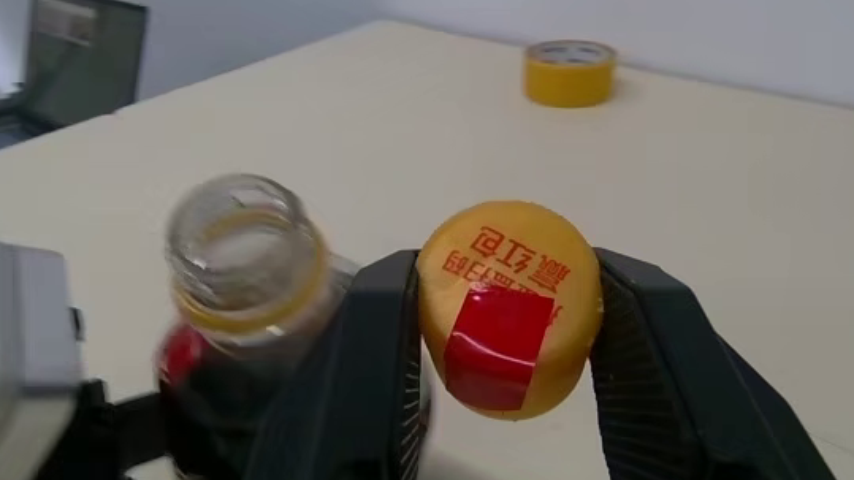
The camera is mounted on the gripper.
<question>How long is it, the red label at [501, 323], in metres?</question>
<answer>close to 0.017 m</answer>
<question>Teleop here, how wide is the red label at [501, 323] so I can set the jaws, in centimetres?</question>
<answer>Around 1.1 cm across.</answer>
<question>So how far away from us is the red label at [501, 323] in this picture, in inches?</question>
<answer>Roughly 3.2 in from the viewpoint.</answer>
